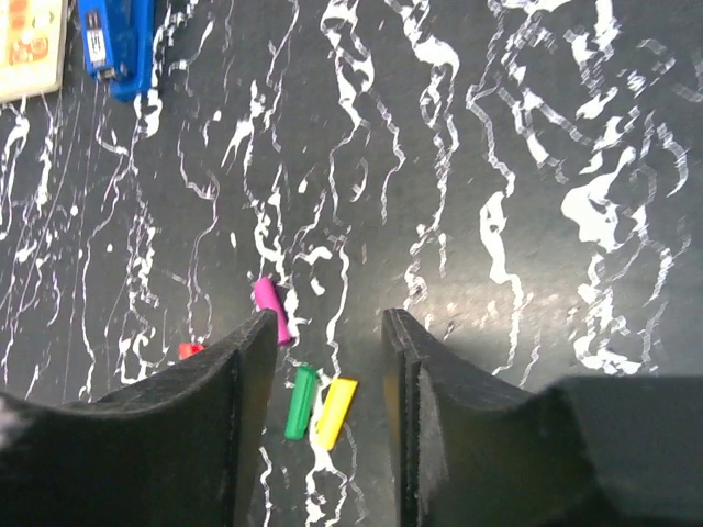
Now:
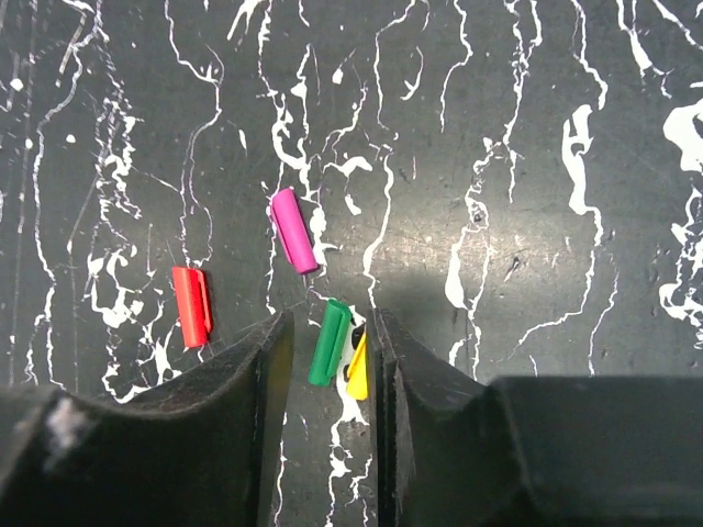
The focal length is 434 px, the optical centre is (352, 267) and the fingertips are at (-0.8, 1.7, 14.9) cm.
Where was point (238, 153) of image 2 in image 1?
[230, 251]
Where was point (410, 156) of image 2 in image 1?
[360, 244]
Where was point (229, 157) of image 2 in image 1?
[223, 255]
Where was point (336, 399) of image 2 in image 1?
[309, 451]
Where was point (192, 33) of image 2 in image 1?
[196, 163]
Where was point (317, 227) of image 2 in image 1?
[291, 306]
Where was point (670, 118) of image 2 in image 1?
[566, 199]
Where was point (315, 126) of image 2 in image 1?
[287, 226]
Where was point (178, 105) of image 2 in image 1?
[186, 218]
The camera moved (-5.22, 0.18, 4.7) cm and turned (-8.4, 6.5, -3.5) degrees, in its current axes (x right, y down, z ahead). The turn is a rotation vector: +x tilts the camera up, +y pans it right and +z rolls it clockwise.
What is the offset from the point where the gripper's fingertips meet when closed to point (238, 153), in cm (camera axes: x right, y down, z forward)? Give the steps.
Match in image 1: (230, 251)
Lens distortion: small
Corrected for the turn = (230, 251) rotated by (8.4, -6.5, 3.5) degrees = (175, 175)
Shift in x = 175 - 238 = -63 px
Pixels from centre = 175 - 352 = -177 px
Depth = (focal length * move right - pixels from centre * move ahead) / shift = (434 * (-5.22) - (-177) * 4.7) / (-63) = (-2265.48 - (-831.9)) / (-63) = -1433.58 / (-63) = 22.8 cm
Right of the camera = (x - centre x) * depth / focal length = (238 - 352) * 22.8 / 434 = -6.0 cm
Down from the camera = (y - centre y) * depth / focal length = (153 - 267) * 22.8 / 434 = -6.0 cm
From the fingertips = (right, down, depth) - fingertips = (-6.0, -6.0, 22.8) - (-0.8, 1.7, 14.9) = (-5.2, -7.7, 7.9) cm
Between the fingers? no
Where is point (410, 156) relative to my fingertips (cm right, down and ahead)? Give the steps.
Match in image 1: (360, 244)
Lens distortion: small
Corrected for the turn = (360, 244) rotated by (8.4, -6.5, 3.5) degrees = (314, 178)
Shift in x = 314 - 410 = -96 px
Pixels from centre = 314 - 352 = -38 px
Depth = (focal length * move right - pixels from centre * move ahead) / shift = (434 * (-5.22) - (-38) * 4.7) / (-96) = (-2265.48 - (-178.6)) / (-96) = -2086.88 / (-96) = 21.7 cm
Right of the camera = (x - centre x) * depth / focal length = (410 - 352) * 21.7 / 434 = 2.9 cm
Down from the camera = (y - centre y) * depth / focal length = (156 - 267) * 21.7 / 434 = -5.5 cm
From the fingertips = (right, down, depth) - fingertips = (2.9, -5.5, 21.7) - (-0.8, 1.7, 14.9) = (3.7, -7.2, 6.8) cm
Between the fingers? no
